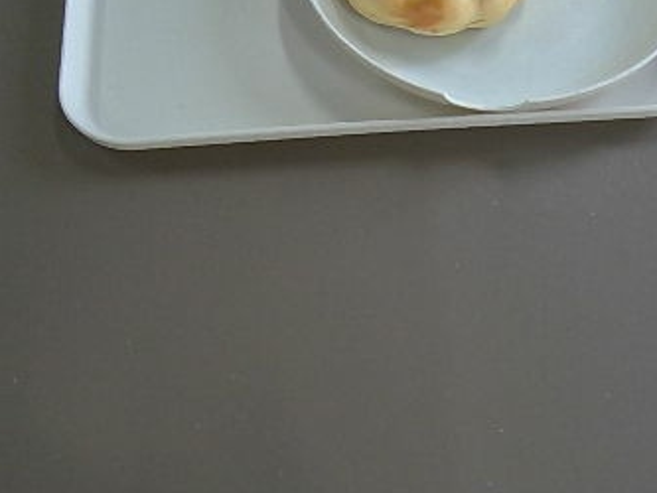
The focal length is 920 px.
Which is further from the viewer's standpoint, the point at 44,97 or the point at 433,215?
the point at 44,97

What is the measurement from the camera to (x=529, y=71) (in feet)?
1.433

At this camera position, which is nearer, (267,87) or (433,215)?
(433,215)

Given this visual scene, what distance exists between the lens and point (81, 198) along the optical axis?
1.408 feet

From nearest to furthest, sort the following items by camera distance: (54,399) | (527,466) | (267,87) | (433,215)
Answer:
1. (527,466)
2. (54,399)
3. (433,215)
4. (267,87)

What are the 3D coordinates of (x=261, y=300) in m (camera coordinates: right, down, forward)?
(-0.029, 0.024, 0.401)

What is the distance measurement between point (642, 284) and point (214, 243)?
0.622ft

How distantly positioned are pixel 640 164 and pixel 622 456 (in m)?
0.138

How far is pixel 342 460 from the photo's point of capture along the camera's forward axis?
1.206 feet

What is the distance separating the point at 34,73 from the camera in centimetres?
46.1

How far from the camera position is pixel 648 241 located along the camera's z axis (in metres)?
0.400

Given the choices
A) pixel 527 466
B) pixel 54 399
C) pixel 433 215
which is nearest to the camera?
pixel 527 466

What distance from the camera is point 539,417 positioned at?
14.54 inches

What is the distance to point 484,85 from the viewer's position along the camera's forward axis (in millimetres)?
435

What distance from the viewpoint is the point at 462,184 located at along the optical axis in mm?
419

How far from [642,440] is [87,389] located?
230 mm

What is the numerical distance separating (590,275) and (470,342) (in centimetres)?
6.2

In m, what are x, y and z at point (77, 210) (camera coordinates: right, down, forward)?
(-0.112, -0.016, 0.427)

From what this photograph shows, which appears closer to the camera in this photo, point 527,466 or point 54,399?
point 527,466

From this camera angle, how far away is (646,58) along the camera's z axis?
41.9 centimetres

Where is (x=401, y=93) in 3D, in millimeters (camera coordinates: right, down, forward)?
(35, -72, 438)

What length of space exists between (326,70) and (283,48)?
0.025m

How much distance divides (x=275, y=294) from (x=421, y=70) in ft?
0.426
